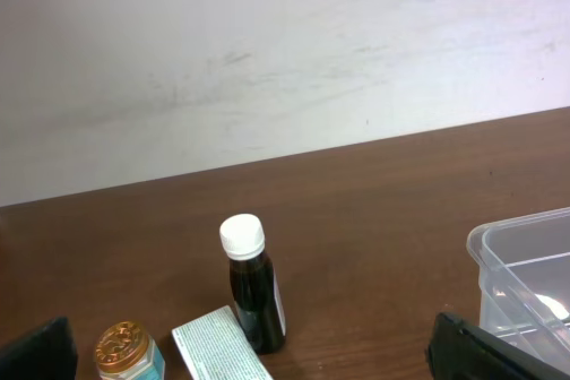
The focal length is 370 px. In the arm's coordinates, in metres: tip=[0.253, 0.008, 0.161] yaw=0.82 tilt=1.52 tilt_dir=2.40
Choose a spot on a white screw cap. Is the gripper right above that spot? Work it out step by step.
White screw cap: at (243, 236)
Going straight down, the gripper lands: below the image
Error right in the image ≈ -0.019 m
Error up in the image ≈ 0.141 m
Image right, in the arm's axes = (cos(yaw), sin(yaw)) = (cos(0.82), sin(0.82)) = (0.682, 0.731)
Image up, in the arm's axes = (-sin(yaw), cos(yaw)) = (-0.731, 0.682)
Move = error right × image right + error up × image up = -0.019 × (0.682, 0.731) + 0.141 × (-0.731, 0.682) = (-0.116, 0.082) m
New position = tip + move = (0.253, 0.008) + (-0.116, 0.082) = (0.137, 0.090) m
Length of the move = √((-0.116)² + 0.082²) = 0.142 m
Lined up (within 0.02 m)? 0.142 ≥ 0.02, so no
